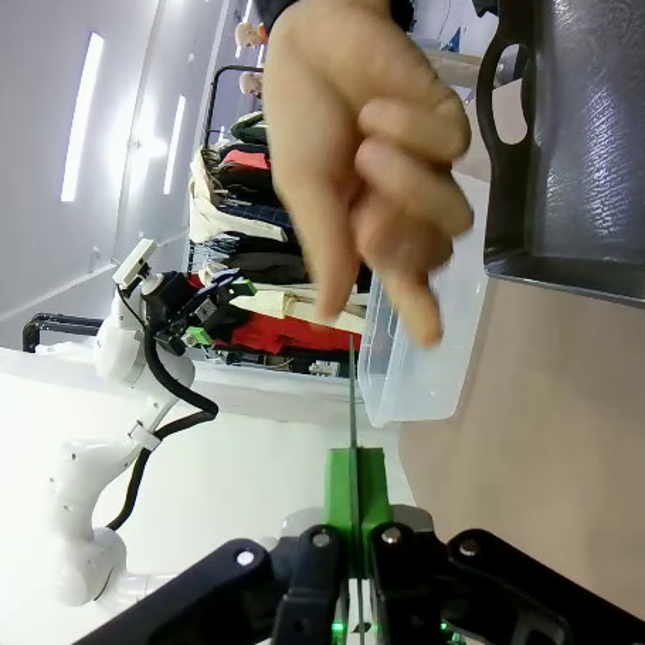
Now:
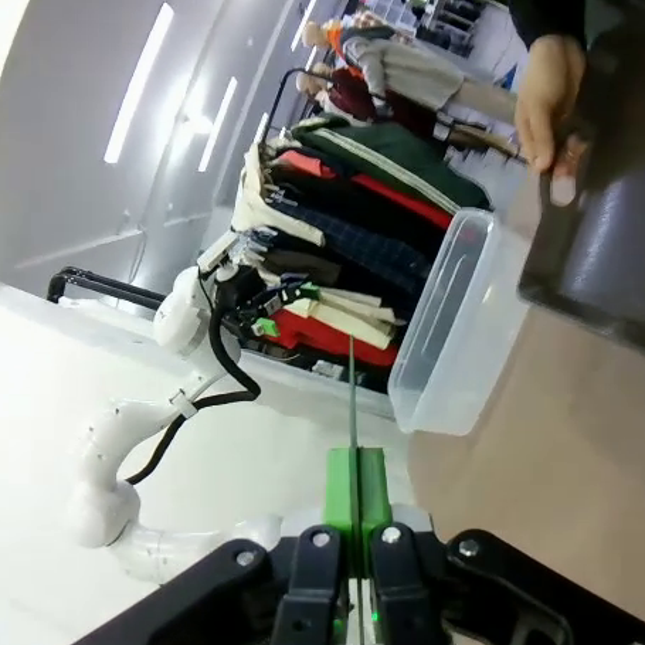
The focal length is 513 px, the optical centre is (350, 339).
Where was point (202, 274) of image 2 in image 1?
[122, 291]
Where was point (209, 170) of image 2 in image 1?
[173, 192]
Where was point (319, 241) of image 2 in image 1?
[280, 237]
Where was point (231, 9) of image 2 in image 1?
[164, 26]
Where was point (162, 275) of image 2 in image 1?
hidden
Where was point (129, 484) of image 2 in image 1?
[110, 529]
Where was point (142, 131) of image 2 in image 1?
[95, 164]
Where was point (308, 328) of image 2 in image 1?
[289, 329]
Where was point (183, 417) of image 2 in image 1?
[147, 450]
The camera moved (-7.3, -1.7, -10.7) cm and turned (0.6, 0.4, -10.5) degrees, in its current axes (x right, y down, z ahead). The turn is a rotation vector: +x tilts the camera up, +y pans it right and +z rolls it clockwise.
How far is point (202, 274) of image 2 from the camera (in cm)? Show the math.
Match in image 1: (122, 291)
Lens distortion: too large to triangulate
Estimated depth ≈ 78.8 cm
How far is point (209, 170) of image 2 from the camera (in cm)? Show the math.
Match in image 1: (173, 192)
Lens distortion: too large to triangulate
Estimated depth ≈ 517.7 cm
